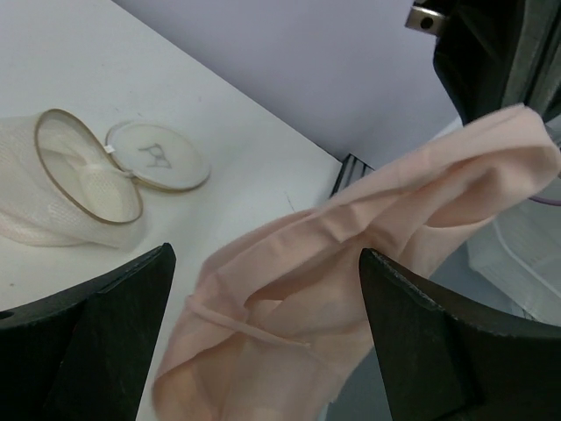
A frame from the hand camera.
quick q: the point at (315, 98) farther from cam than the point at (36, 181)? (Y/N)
Y
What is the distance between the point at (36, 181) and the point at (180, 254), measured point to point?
19.1 centimetres
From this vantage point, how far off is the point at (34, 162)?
32.9 centimetres
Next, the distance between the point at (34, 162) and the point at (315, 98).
61.6 centimetres
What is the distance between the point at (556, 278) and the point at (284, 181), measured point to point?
76.9 centimetres
